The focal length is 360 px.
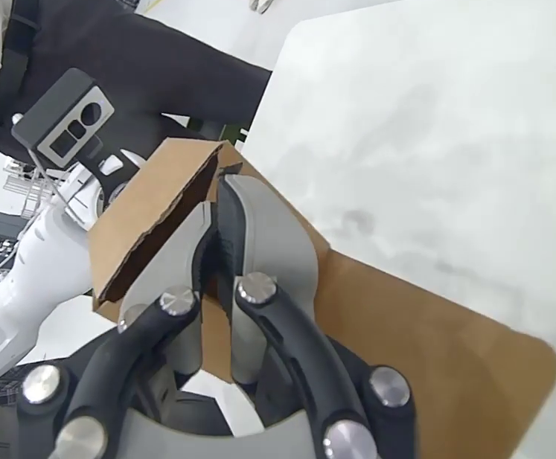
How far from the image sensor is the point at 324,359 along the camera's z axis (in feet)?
0.241

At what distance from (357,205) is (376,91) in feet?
0.457

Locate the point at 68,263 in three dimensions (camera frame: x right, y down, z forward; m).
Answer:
(-0.239, 0.040, 0.377)

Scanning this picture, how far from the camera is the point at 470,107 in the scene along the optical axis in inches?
13.19

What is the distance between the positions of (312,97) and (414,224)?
10.03 inches

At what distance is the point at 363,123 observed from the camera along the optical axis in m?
0.429

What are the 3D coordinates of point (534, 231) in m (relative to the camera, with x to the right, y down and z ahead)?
(0.192, 0.002, 0.282)

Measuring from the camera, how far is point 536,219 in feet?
0.925

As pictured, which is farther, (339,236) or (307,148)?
(307,148)

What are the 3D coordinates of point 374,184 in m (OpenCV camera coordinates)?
(0.104, -0.051, 0.403)

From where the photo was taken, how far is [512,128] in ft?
1.000

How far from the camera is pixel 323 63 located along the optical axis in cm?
50.6

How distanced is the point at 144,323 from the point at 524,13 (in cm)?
40.2

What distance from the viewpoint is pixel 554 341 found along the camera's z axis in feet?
0.853

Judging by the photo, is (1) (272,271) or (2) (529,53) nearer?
(1) (272,271)

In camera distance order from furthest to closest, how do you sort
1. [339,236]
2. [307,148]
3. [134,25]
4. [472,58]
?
[134,25] → [307,148] → [339,236] → [472,58]

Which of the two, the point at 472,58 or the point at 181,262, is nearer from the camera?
the point at 181,262

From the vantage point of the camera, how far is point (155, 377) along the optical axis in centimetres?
8.0

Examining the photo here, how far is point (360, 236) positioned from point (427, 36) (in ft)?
0.757

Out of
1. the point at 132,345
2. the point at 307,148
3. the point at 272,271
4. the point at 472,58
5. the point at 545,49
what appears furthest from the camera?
the point at 307,148

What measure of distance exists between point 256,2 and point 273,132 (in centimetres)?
176.2

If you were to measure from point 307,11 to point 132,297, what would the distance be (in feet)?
6.152

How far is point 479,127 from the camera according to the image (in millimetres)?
326
